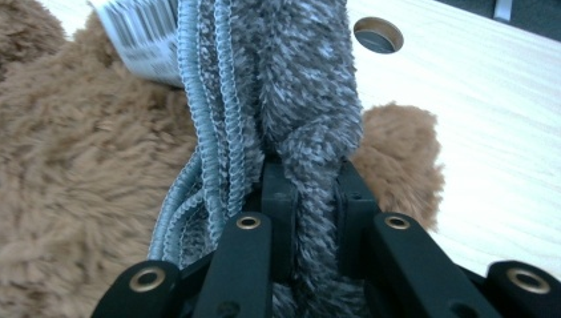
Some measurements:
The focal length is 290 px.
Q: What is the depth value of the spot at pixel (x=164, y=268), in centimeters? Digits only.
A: 6.1
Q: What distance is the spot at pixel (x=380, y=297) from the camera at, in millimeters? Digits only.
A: 68
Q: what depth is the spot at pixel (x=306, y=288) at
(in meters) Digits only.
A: 0.081
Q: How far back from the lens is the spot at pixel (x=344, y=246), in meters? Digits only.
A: 0.079
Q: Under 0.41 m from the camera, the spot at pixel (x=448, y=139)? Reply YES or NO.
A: YES.
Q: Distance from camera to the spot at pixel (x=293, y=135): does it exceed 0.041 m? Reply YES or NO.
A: YES.
